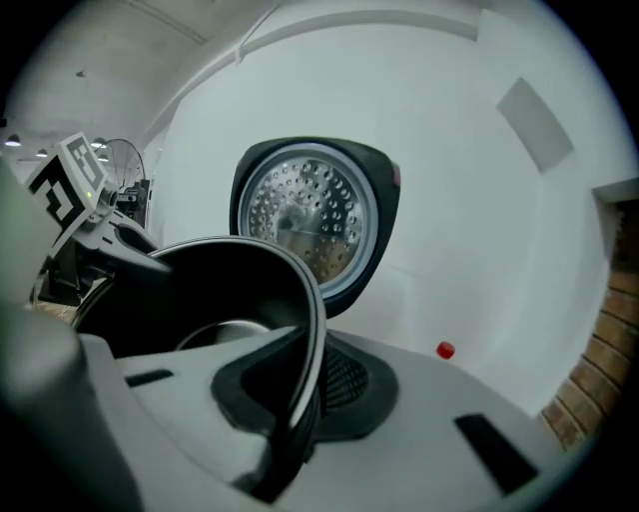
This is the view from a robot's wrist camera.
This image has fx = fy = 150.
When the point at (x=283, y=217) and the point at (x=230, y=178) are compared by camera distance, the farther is the point at (x=230, y=178).
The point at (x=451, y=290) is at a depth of 28.0 cm.
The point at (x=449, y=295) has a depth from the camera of 28.3 cm.
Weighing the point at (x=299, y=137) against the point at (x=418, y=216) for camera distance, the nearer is the point at (x=299, y=137).
